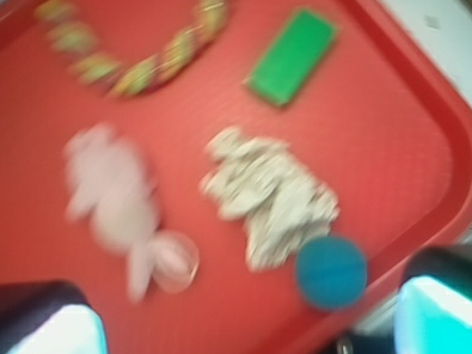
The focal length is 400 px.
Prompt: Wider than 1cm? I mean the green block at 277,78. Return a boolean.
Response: true

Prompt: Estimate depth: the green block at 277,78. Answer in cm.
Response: About 25cm.

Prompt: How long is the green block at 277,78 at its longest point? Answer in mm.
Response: Around 62mm long.

